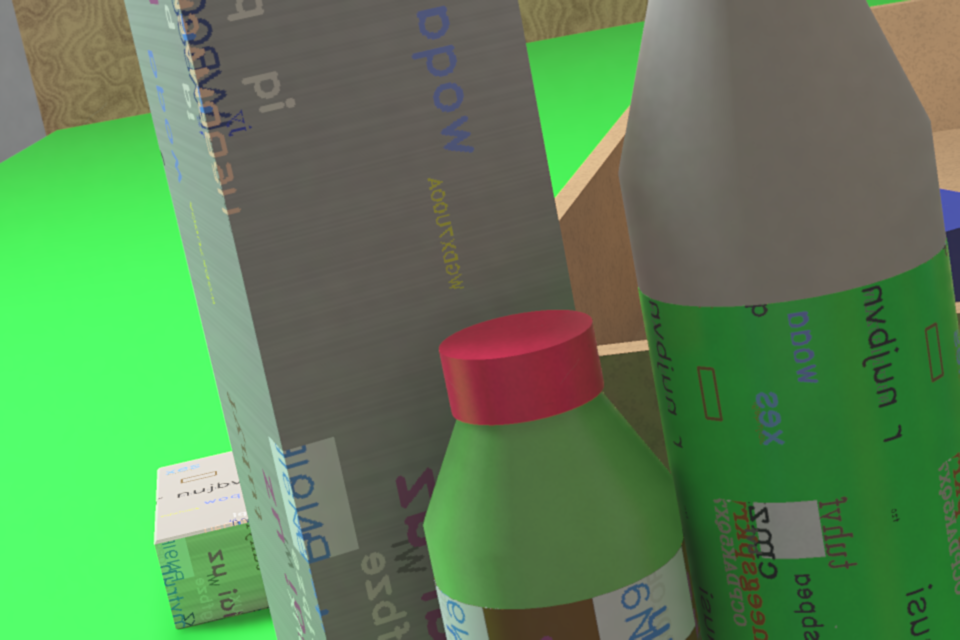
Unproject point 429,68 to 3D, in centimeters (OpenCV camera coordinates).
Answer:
(-1.0, -5.0, 37.2)

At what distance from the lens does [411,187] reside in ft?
1.230

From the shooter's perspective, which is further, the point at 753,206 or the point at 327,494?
the point at 327,494

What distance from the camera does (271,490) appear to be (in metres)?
0.404

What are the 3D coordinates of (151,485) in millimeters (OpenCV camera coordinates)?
(-121, 61, 686)

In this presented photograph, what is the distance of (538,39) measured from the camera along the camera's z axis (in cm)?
182.5

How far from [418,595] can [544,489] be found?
0.197 feet

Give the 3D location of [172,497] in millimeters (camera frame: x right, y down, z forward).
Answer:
(-95, 55, 575)

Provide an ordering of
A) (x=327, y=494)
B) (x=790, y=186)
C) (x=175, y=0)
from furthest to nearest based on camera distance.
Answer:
(x=327, y=494) > (x=175, y=0) > (x=790, y=186)

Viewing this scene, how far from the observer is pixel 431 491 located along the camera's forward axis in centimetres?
38.8

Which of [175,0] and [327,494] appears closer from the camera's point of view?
[175,0]

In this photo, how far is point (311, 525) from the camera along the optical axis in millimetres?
381

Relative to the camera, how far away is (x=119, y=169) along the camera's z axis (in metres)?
1.517

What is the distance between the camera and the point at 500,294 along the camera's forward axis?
0.385m

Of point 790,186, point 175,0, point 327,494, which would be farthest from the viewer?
point 327,494

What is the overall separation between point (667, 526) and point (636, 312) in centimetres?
40.0

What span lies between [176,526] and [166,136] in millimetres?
169

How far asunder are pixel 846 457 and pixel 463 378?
0.237 feet

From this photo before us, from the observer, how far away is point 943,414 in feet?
1.148

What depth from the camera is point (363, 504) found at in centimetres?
38.4

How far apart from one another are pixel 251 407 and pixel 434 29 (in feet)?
0.300

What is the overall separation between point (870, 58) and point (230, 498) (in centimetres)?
28.8
